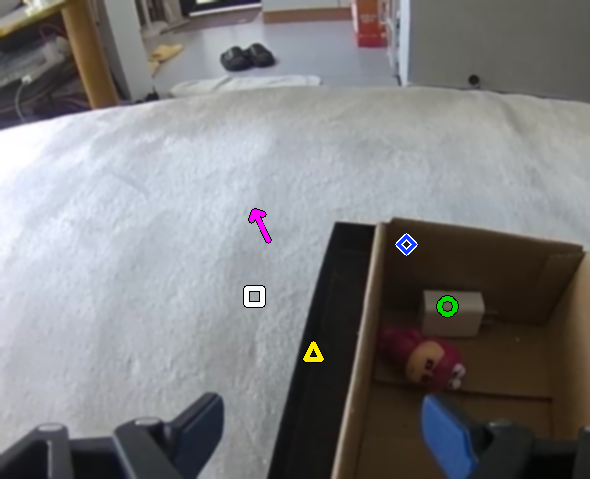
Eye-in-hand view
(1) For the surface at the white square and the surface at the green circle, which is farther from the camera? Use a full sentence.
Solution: From the camera's viewpoint, the farther of the surface at the white square and the surface at the green circle is the surface at the white square.
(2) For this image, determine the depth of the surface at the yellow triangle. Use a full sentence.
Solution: The distance between the camera and the surface at the yellow triangle comes out to 13.1in.
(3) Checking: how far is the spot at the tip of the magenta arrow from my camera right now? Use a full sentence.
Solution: The distance between the lens and the spot at the tip of the magenta arrow is 19.3in.
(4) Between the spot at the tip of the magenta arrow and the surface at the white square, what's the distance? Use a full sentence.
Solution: The real-world distance between the spot at the tip of the magenta arrow and the surface at the white square is approximately 4.9in.
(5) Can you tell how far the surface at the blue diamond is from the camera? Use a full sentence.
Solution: The picture puts the surface at the blue diamond at a depth of 12.0in.
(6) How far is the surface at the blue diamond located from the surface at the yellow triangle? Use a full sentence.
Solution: Measured point to point, the surface at the blue diamond and the surface at the yellow triangle are 4.3in apart.
